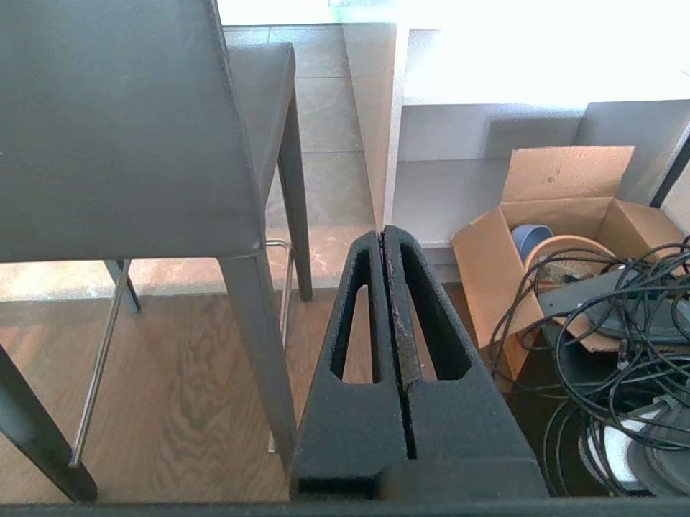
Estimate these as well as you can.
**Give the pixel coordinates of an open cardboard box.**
column 560, row 208

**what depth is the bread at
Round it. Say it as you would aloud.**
No bread visible.

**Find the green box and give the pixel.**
Green box not found.

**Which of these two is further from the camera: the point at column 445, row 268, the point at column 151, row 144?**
The point at column 445, row 268.

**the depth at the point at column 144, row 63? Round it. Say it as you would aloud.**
Twenty-eight centimetres.

